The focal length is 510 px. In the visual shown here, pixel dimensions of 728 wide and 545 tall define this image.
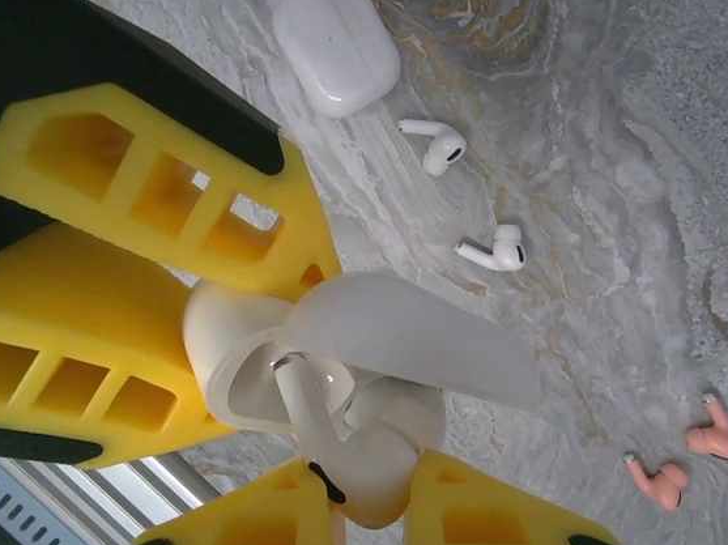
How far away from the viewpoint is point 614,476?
10.41 inches

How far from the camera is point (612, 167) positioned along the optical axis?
235 mm

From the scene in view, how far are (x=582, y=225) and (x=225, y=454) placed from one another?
234 millimetres

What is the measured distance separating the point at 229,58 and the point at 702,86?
0.710 feet

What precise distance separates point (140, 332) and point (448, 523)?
2.24 inches

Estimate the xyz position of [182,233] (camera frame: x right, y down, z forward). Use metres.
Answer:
(-0.027, -0.006, 0.076)

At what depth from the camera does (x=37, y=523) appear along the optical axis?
1.097 feet

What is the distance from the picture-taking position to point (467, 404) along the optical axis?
26.9 centimetres

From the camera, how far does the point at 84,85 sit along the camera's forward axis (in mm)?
63

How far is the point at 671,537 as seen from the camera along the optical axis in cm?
26.6

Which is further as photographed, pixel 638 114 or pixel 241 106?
pixel 638 114

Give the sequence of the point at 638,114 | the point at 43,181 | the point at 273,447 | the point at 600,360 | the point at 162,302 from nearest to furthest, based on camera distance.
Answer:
the point at 43,181 → the point at 162,302 → the point at 638,114 → the point at 600,360 → the point at 273,447

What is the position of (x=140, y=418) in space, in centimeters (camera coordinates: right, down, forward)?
(-4.0, 2.6, 8.9)

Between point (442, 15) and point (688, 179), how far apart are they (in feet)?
0.439

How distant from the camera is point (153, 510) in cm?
31.5

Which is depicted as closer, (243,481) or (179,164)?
(179,164)

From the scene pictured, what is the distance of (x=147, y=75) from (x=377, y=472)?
0.216 feet

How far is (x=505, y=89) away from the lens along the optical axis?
235mm

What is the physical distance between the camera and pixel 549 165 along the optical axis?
239 mm

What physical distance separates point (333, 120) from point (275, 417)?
18.9 cm

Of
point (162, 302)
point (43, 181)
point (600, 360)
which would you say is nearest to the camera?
point (43, 181)

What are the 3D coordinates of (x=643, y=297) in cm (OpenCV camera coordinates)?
(13.5, 1.2, 24.4)

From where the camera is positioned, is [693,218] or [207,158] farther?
[693,218]
